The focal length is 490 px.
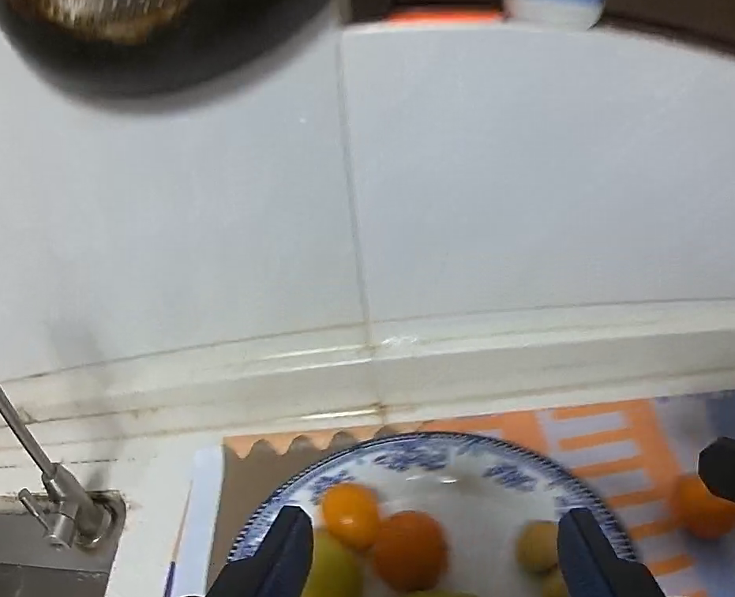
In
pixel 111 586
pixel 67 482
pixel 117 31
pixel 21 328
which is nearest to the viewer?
pixel 117 31

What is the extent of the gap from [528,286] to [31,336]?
0.367 meters

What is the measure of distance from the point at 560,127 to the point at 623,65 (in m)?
0.056

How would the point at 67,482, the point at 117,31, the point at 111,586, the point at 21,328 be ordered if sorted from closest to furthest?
the point at 117,31
the point at 111,586
the point at 67,482
the point at 21,328

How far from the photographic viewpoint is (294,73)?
0.237 m

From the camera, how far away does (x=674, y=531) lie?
0.686ft

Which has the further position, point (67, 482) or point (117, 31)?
point (67, 482)

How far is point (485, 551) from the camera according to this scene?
0.724 feet

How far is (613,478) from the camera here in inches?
9.82

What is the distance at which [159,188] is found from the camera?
0.266 m

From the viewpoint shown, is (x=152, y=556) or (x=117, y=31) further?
(x=152, y=556)

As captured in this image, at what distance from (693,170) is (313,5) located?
0.247m

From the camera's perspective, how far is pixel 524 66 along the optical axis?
0.769 feet

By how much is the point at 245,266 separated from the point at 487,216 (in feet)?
0.488

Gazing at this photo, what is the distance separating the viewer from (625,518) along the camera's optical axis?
224 millimetres

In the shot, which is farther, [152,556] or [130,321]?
[130,321]

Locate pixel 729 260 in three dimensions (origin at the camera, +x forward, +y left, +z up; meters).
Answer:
(0.290, -0.266, 0.042)

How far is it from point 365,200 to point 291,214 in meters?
0.043

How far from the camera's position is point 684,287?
0.995 feet

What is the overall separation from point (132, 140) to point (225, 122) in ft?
0.189

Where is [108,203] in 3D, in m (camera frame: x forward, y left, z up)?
(0.267, 0.160, 0.065)

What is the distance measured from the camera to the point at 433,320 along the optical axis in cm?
31.8

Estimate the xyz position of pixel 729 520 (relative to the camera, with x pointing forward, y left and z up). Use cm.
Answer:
(18.6, -19.4, -11.2)
